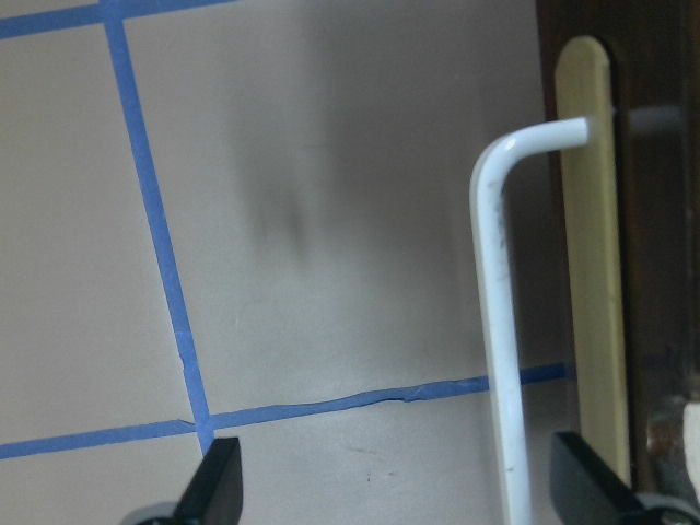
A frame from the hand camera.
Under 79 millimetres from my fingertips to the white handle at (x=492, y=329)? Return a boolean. True
